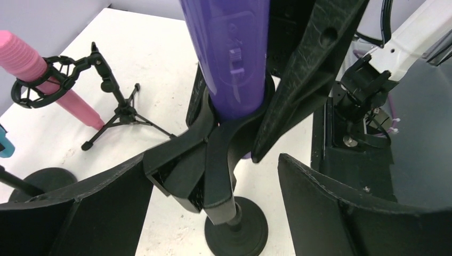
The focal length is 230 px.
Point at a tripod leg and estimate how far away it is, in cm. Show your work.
Location: (87, 145)
Edges: (82, 150), (118, 116)
Size in pixels = √((118 - 82)² + (150 - 116)²) = 50 px
Actual size ≈ 10.3 cm
Distance = focal length · actual size / size in pixels = 230 · 10.3 / 50 = 47.4 cm
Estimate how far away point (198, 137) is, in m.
0.129
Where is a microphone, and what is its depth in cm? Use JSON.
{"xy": [22, 62], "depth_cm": 30.3}
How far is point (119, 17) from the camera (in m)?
0.736
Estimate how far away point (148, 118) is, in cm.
53.2
